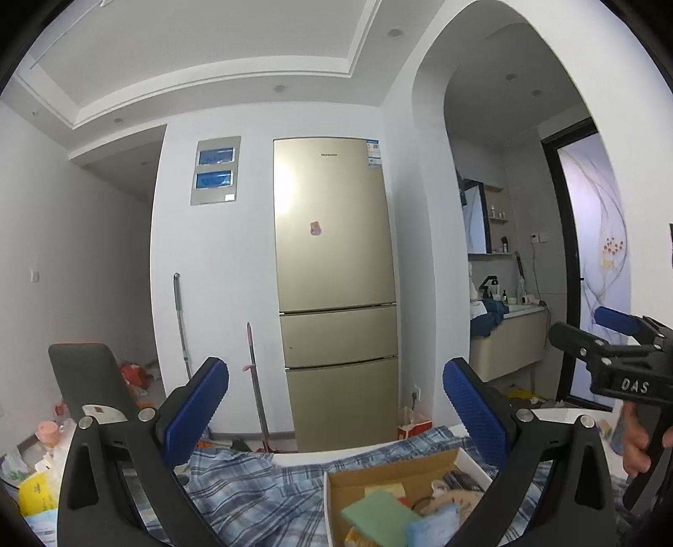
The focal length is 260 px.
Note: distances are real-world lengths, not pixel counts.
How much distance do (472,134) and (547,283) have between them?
142.7 cm

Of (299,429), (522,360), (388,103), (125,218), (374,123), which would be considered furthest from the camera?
(125,218)

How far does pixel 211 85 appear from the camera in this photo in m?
1.239

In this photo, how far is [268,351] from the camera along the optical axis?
156.0 centimetres

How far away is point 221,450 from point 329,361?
0.761 m

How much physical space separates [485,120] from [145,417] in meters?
2.393

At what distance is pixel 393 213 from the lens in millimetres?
1733

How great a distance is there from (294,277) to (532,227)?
1.994 meters

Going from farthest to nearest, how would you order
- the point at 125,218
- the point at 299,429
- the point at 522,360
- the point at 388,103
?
1. the point at 125,218
2. the point at 388,103
3. the point at 522,360
4. the point at 299,429

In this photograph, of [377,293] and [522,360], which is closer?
[377,293]

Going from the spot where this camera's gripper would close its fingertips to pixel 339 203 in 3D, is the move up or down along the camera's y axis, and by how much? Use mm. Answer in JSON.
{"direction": "up", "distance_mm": 397}

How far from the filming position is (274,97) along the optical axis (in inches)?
60.16

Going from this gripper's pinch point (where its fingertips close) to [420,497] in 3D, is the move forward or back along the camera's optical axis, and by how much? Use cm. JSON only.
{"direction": "forward", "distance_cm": 15.5}

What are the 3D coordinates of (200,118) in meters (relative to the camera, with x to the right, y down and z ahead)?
(-1.037, -1.268, 1.472)

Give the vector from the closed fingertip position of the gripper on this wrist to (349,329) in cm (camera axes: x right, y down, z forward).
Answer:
(5.6, 16.3, 99.7)

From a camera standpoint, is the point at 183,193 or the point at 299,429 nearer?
the point at 299,429

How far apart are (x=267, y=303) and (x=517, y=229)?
2162 mm

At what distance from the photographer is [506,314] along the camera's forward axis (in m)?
1.343

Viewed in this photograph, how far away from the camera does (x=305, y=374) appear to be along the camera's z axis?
1.091m

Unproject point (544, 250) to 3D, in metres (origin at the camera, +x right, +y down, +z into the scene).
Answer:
(1.695, -0.273, 1.588)

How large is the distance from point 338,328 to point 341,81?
1653mm

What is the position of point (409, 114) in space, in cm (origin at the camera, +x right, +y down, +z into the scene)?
(45.0, -105.6, 131.2)

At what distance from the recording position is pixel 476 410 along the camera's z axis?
3.13 inches

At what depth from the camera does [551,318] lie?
1526 millimetres

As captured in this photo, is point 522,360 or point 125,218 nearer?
point 522,360

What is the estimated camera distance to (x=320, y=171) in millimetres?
1112

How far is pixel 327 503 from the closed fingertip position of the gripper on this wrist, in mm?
310
